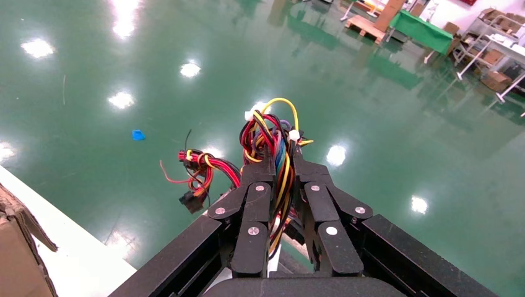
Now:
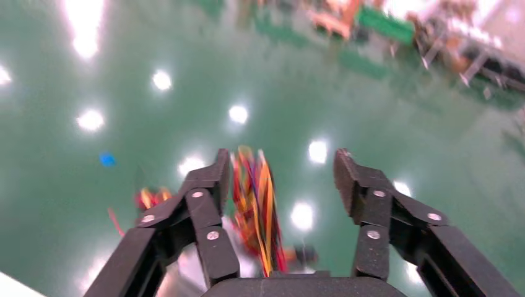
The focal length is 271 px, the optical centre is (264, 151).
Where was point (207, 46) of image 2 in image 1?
[239, 38]
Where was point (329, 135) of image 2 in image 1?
[349, 139]
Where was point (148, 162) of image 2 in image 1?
[172, 142]
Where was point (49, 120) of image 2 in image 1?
[88, 94]
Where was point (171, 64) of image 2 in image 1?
[202, 53]
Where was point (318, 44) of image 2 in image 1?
[349, 46]
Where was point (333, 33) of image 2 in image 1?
[366, 36]
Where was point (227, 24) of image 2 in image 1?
[261, 18]
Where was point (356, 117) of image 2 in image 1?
[378, 123]
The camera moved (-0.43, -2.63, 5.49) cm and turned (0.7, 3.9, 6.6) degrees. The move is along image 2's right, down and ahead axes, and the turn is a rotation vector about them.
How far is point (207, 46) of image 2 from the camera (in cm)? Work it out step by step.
In image 1: (239, 38)
Lens distortion: small
Corrected for the turn = (239, 38) rotated by (-0.7, -3.9, -6.6) degrees = (208, 45)
Shift in x = 208 - 207 = 1 px, too small to triangulate
Estimated depth ≈ 292.3 cm
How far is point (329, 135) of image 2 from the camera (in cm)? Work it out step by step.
In image 1: (349, 139)
Lens distortion: small
Corrected for the turn = (349, 139) rotated by (-0.7, -3.9, -6.6) degrees = (327, 134)
Shift in x = 327 - 329 = -2 px, too small to triangulate
Estimated depth ≈ 240.1 cm
